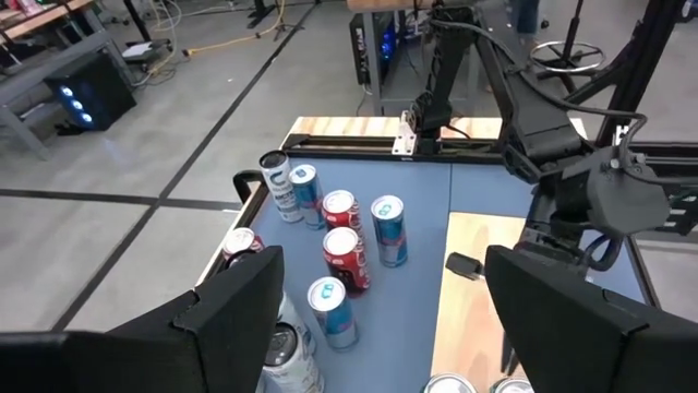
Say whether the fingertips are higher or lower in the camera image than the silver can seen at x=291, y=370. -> In the camera image, the fingertips appear higher than the silver can seen at x=291, y=370.
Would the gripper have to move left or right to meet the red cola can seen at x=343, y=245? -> The red cola can seen at x=343, y=245? left.
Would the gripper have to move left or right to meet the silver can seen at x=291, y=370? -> The silver can seen at x=291, y=370? left.
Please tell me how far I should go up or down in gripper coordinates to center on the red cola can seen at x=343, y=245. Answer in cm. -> Shift 20.2 cm down.
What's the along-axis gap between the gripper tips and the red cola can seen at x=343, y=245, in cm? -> Roughly 39.7 cm.
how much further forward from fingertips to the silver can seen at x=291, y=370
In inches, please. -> That'd be 8.4 in.
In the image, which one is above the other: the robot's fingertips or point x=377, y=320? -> The robot's fingertips appear above point x=377, y=320 in the image.
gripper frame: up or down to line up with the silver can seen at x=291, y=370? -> It's down.
